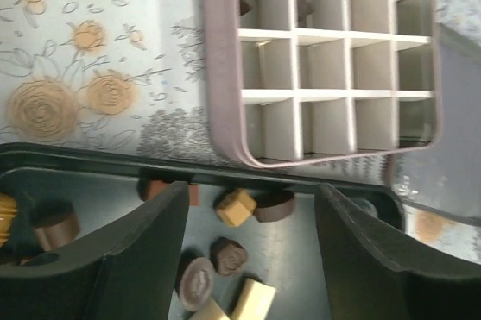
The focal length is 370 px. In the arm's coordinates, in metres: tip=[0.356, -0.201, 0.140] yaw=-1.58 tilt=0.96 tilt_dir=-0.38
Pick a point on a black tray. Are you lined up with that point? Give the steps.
Black tray: at (48, 176)
Where the gripper would land if lowered vertically: (179, 170)
Gap right in the picture ≈ -0.076 m
Gap up in the picture ≈ -0.003 m
Picture right, in the arm's axes = (cos(yaw), sin(yaw)) = (cos(-1.58), sin(-1.58)) = (-0.009, -1.000)
Picture up, in the arm's axes = (-sin(yaw), cos(yaw)) = (1.000, -0.009)
Move = gap right · picture right + gap up · picture up = -0.076 · (-0.009, -1.000) + (-0.003) · (1.000, -0.009) = (-0.002, 0.076) m
New position = tip + move = (0.356, -0.201) + (-0.002, 0.076) = (0.354, -0.125) m
Length of the move = √((-0.002)² + 0.076²) = 0.076 m
Lined up (within 0.02 m)? 0.076 ≥ 0.02, so no
